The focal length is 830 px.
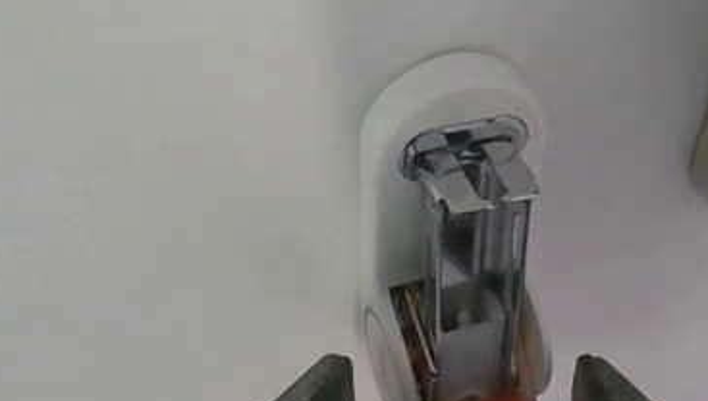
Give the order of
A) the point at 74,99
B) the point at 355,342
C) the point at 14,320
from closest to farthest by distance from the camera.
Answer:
1. the point at 74,99
2. the point at 14,320
3. the point at 355,342

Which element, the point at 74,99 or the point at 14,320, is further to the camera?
the point at 14,320

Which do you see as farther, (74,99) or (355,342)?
(355,342)

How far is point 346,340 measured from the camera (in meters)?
0.160

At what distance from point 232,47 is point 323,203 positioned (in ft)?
0.106

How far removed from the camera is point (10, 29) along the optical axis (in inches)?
3.96

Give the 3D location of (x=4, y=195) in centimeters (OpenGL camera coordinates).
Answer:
(-4.5, 0.0, -11.6)

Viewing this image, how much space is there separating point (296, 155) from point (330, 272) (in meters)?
0.028

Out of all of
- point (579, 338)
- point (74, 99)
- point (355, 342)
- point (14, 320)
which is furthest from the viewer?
point (579, 338)

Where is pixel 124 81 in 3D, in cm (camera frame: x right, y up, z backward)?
(-2.8, 1.4, -10.9)

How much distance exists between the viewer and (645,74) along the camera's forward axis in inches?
5.20

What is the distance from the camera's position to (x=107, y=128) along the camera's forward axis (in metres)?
0.113

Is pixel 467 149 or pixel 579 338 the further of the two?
pixel 579 338

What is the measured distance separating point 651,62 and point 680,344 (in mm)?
100

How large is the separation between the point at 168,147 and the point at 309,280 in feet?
0.126

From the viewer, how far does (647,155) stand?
146mm

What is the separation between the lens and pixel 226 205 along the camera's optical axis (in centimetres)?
12.7

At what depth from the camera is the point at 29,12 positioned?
10.0 cm

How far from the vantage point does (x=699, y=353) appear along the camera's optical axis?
0.691ft

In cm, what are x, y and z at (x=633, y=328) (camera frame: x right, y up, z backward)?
(6.7, -3.1, -19.1)

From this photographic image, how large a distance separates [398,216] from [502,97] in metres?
0.024

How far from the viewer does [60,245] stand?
0.408 ft
